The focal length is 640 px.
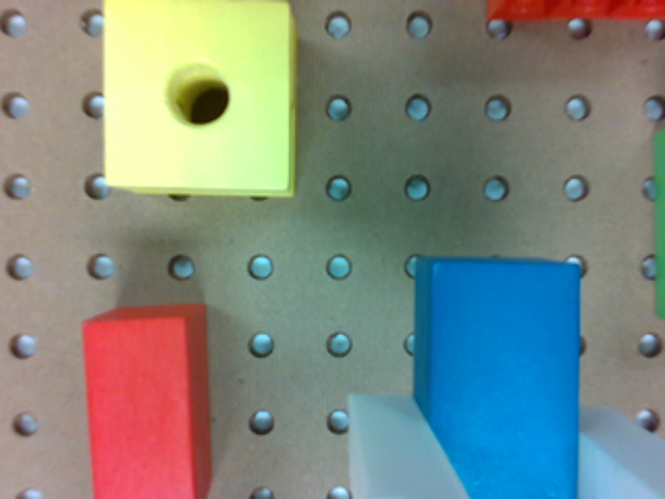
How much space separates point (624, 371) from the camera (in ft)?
0.687

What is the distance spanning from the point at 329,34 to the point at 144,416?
12.7 cm

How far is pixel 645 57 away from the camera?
0.203m

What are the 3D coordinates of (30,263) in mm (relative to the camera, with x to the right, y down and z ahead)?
(-97, 5, 205)

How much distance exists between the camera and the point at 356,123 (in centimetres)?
20.3

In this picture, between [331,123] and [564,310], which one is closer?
[564,310]

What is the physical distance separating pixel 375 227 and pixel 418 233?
14mm

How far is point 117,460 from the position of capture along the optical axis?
17.7 centimetres

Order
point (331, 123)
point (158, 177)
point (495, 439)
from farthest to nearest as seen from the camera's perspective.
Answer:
point (331, 123) → point (158, 177) → point (495, 439)

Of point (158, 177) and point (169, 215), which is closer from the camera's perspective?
point (158, 177)

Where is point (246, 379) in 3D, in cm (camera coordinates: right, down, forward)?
(-2.8, 4.3, 20.7)

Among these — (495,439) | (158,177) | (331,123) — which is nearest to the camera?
(495,439)

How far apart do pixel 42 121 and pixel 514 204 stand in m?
0.152

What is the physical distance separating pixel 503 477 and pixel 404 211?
100mm

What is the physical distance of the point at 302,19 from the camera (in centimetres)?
20.1

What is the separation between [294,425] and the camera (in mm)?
208

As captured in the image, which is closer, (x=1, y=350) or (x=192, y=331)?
(x=192, y=331)

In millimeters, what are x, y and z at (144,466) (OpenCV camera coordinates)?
(-52, 60, 178)

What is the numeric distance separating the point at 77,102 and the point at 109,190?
0.094 ft

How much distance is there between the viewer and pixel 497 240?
0.675ft

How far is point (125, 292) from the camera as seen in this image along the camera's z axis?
20.5 cm

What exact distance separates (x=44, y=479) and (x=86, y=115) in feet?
0.387

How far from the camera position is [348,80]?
20.2cm
